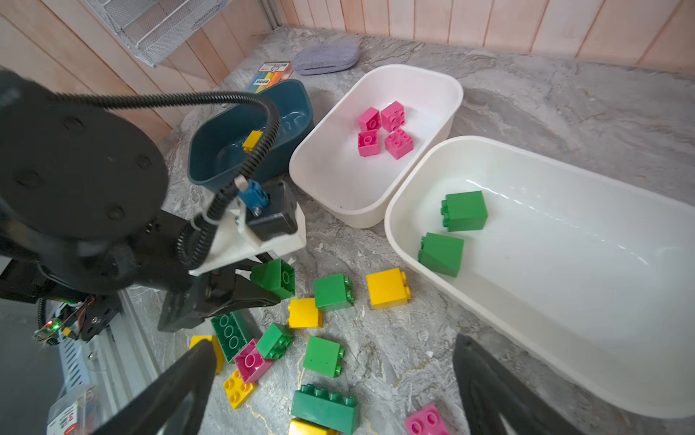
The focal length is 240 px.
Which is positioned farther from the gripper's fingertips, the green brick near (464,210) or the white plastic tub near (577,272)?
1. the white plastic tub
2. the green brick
1
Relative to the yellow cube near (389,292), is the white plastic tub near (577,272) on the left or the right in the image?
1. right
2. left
1
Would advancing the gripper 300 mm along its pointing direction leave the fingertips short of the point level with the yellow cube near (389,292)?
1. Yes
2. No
2
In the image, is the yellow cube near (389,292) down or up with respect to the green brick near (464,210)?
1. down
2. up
1
